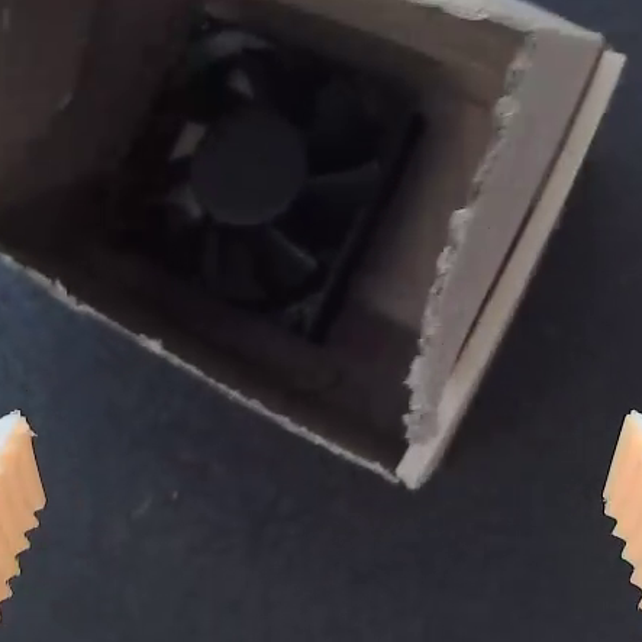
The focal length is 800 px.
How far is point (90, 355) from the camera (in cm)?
31.5
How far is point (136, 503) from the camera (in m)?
0.304
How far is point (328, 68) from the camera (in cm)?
28.6
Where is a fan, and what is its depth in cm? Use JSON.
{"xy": [261, 190], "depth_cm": 27.0}
